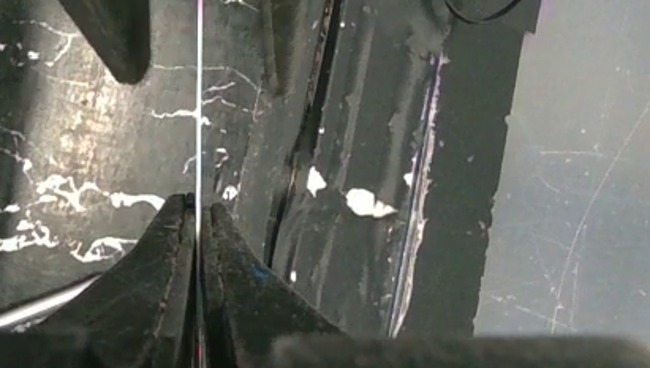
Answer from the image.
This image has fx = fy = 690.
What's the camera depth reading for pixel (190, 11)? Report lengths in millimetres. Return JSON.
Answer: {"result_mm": 294}
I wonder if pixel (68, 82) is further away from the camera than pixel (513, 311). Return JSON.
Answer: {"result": false}
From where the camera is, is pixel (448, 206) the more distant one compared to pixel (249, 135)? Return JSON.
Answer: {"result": true}
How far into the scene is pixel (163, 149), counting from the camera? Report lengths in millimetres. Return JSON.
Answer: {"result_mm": 292}
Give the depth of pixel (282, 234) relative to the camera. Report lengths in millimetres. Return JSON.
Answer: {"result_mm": 332}
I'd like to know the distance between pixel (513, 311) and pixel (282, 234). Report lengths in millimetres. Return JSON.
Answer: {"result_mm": 156}
